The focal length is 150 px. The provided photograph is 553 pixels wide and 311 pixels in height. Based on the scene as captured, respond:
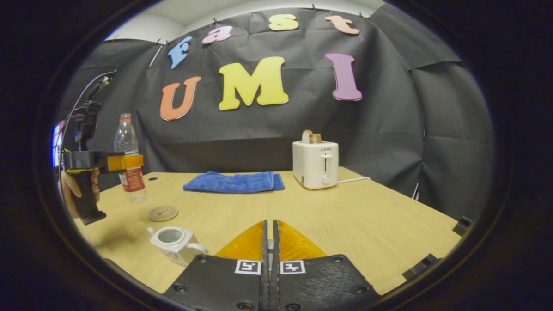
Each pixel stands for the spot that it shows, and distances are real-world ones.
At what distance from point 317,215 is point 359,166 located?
539 millimetres

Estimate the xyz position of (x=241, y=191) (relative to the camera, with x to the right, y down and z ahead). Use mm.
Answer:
(-115, 133, 477)

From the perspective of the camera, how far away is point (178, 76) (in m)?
0.770

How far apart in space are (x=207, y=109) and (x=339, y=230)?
0.860 meters

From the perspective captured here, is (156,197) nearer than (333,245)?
No

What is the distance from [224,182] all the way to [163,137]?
0.641m

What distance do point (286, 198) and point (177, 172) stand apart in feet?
2.527

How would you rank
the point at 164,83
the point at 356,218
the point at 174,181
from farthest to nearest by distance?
the point at 164,83 → the point at 174,181 → the point at 356,218

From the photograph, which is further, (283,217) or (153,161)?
(153,161)

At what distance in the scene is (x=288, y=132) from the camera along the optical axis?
0.721 meters

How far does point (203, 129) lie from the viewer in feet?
2.501

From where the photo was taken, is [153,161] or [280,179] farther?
[153,161]

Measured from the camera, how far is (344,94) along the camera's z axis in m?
0.645

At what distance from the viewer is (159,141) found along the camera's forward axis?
78.7 centimetres

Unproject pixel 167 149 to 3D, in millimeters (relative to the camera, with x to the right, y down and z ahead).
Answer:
(-689, -56, 792)

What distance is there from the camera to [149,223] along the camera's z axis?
23.0 centimetres

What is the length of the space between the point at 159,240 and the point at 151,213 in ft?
0.786

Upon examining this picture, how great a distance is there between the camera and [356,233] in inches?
8.76

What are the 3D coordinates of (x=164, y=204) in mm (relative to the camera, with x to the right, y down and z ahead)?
(-343, 166, 348)

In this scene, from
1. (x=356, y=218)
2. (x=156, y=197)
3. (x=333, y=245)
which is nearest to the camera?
(x=333, y=245)

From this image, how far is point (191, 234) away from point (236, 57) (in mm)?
972

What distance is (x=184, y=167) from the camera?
810 millimetres

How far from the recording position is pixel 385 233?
196 millimetres
